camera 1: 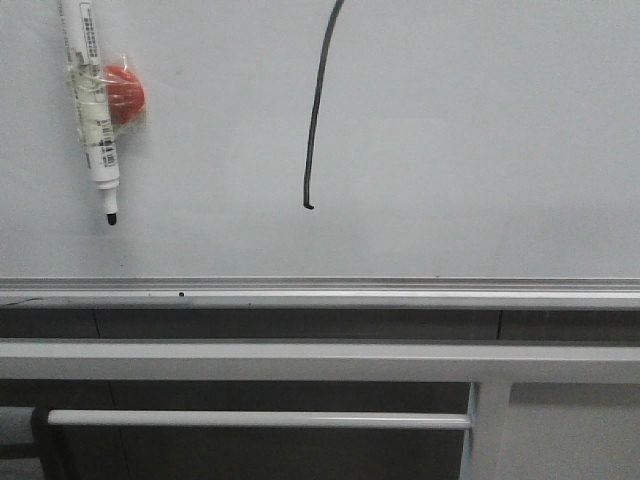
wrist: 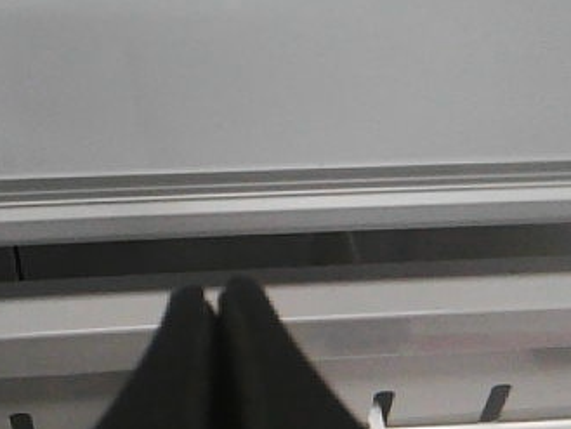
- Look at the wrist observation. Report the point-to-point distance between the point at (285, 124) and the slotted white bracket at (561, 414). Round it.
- 16 cm
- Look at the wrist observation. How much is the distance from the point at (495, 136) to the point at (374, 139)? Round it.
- 3 cm
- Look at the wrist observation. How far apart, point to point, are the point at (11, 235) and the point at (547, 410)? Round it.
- 20 cm
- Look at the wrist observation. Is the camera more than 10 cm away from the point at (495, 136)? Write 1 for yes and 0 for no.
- 1
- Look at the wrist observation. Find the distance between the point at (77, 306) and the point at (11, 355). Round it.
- 2 cm
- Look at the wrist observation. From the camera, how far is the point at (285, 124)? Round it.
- 23 cm
